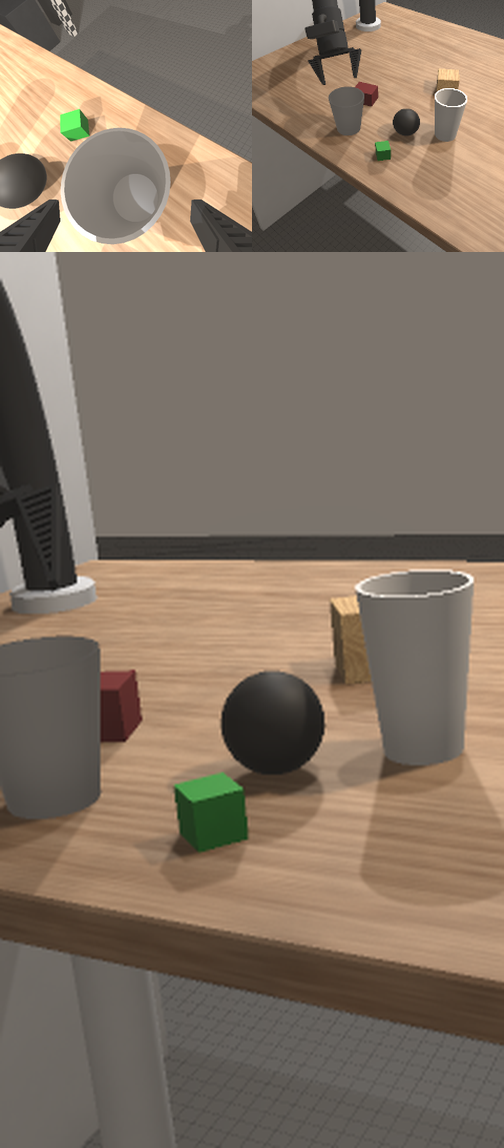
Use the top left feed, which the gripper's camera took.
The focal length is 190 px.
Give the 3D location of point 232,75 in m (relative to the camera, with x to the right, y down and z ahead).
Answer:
(0.629, -0.302, 1.127)

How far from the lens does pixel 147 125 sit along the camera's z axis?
9.81 inches

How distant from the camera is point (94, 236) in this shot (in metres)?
0.117

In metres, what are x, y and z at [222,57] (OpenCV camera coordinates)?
(0.610, -0.432, 1.204)

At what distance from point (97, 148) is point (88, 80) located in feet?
0.606

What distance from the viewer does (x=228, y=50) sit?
1220 mm

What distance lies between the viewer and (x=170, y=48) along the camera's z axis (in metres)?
1.352

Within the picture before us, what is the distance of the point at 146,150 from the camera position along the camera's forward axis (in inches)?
6.09

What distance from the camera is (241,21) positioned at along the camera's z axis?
1316 mm

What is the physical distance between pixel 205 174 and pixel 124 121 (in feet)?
0.393

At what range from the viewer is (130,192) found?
0.687 feet

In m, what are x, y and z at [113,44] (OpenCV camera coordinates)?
(-0.106, -0.668, 1.524)

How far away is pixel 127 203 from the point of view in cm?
20.4

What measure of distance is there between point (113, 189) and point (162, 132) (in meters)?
0.092

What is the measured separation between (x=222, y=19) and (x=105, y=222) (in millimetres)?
1640

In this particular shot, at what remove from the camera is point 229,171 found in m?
0.201

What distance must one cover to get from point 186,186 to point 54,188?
0.524ft
